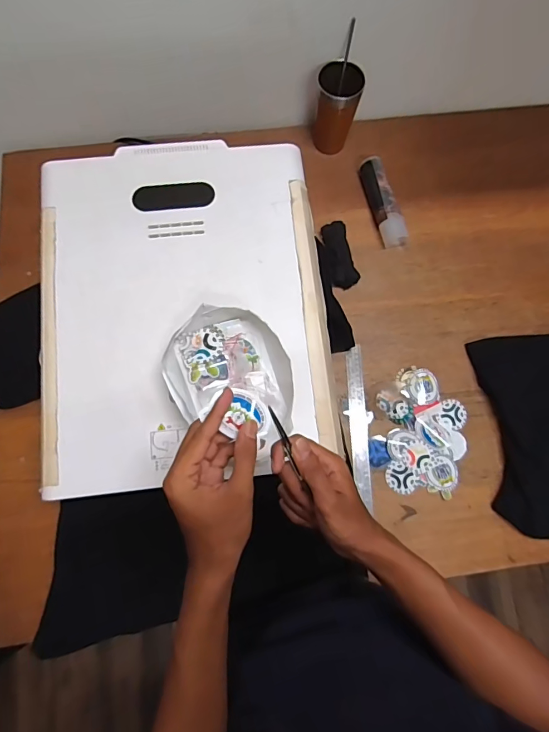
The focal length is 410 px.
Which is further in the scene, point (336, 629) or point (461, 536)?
point (461, 536)

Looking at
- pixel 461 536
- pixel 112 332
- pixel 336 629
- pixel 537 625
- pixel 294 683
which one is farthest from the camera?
pixel 537 625

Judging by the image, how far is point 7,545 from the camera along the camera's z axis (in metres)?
0.675

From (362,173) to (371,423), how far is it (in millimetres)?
492

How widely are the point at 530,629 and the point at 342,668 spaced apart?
1409mm

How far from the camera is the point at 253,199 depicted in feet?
2.077

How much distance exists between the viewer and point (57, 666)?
1301 millimetres

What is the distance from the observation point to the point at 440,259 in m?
0.810

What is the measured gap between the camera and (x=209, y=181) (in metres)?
0.636

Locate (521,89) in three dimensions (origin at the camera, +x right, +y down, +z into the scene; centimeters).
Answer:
(77.1, -86.3, 129.5)

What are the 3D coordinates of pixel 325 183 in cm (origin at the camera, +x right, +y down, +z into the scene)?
(10.3, -37.0, 84.2)

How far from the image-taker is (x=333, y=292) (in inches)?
31.01

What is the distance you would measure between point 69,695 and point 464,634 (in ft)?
4.780

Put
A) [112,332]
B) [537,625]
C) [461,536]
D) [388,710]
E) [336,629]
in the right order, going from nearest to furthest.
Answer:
[388,710]
[336,629]
[112,332]
[461,536]
[537,625]

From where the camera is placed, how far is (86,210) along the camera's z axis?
2.044 ft

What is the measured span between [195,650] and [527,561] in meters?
0.610

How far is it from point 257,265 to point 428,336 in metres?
0.364

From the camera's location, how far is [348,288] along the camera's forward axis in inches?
30.91

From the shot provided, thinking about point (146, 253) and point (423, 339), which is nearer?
point (146, 253)

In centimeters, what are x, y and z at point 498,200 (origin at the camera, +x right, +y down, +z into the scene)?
(46.5, -34.4, 86.1)

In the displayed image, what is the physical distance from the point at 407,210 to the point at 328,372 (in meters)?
0.440

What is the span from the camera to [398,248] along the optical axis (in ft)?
2.635

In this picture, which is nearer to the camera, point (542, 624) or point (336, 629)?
point (336, 629)
